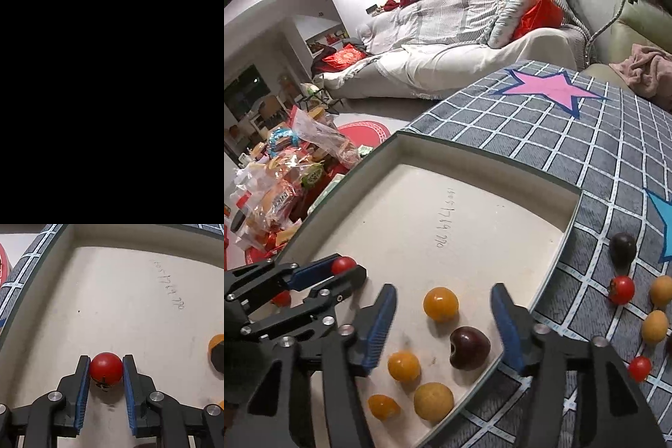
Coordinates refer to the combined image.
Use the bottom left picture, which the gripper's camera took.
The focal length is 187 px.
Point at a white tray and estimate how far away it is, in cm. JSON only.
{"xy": [159, 233], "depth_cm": 18.3}
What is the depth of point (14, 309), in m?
0.123
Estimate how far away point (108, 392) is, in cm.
12.3
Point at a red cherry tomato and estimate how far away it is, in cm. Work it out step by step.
Pixel: (106, 368)
Opposite edges: (97, 354), (116, 384)
Span in the image = sqrt((116 - 97)^2 + (384 - 354)^2) = 36 px
True span ≈ 2.2 cm
Depth = focal length * true span / span in the image = 187 * 2.2 / 36 = 11.4 cm
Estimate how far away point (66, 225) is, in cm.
17.8
